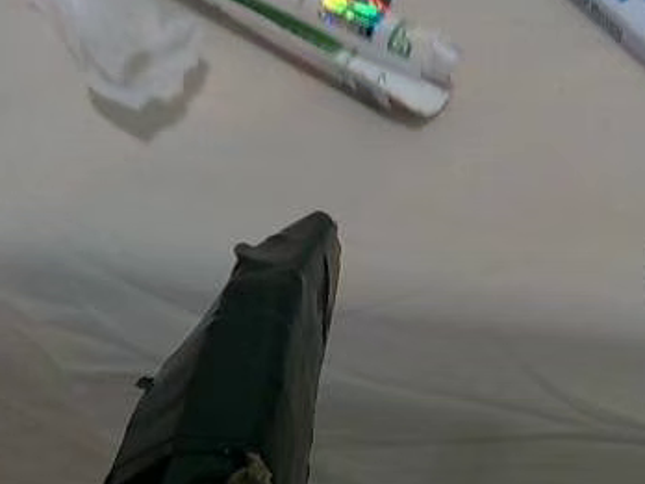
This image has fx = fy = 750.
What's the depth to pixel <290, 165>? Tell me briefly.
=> Pixel <290, 165> sits about 25.0cm away.
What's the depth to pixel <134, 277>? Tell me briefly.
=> Pixel <134, 277> sits about 24.3cm away.
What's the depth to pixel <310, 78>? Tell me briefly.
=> Pixel <310, 78> sits about 26.8cm away.
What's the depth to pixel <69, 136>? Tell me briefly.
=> Pixel <69, 136> sits about 26.3cm away.
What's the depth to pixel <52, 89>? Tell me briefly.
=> Pixel <52, 89> sits about 27.4cm away.
